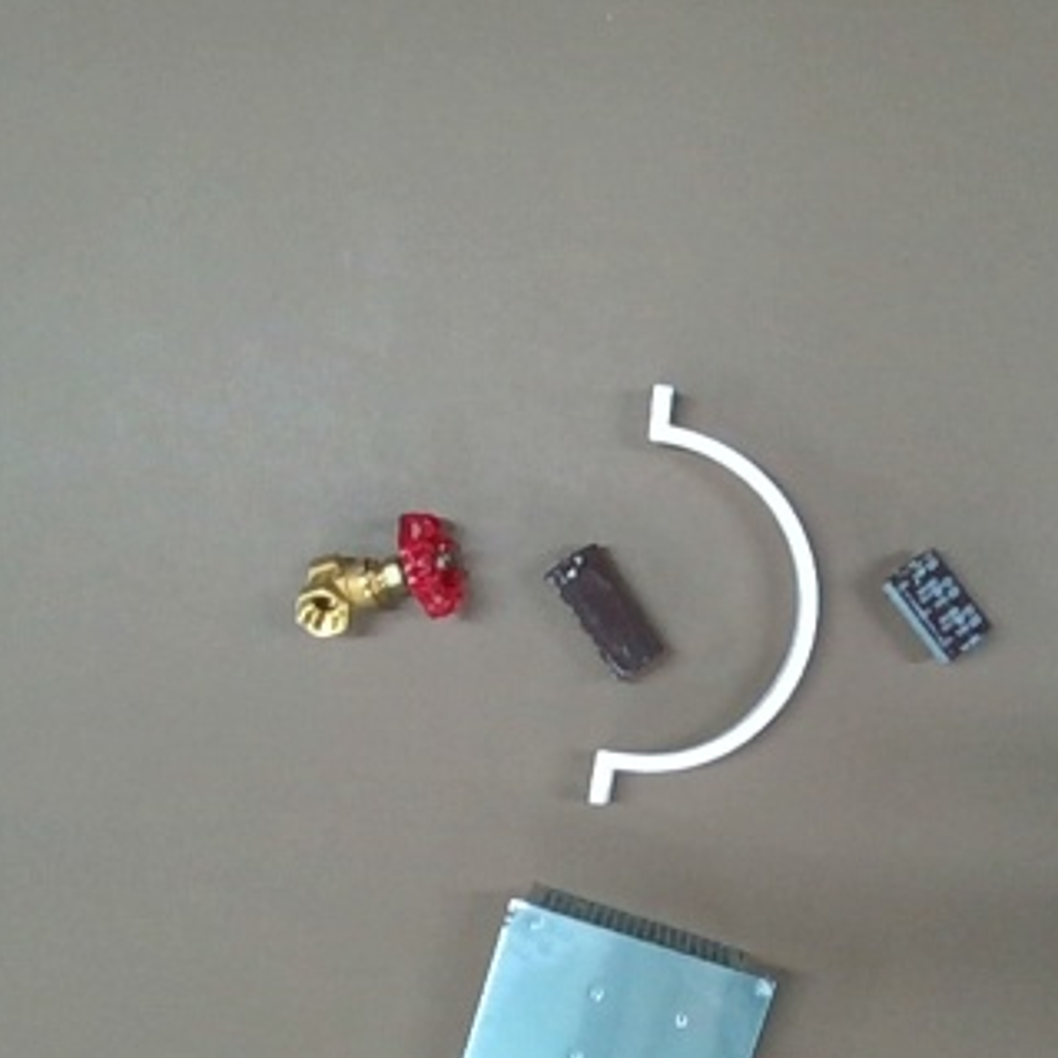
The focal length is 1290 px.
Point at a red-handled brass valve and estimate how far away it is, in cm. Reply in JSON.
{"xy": [346, 585], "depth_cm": 60.0}
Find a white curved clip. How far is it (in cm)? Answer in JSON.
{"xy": [664, 429], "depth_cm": 59.1}
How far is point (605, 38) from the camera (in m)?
0.597
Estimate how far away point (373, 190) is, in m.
0.611
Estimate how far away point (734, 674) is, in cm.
62.5
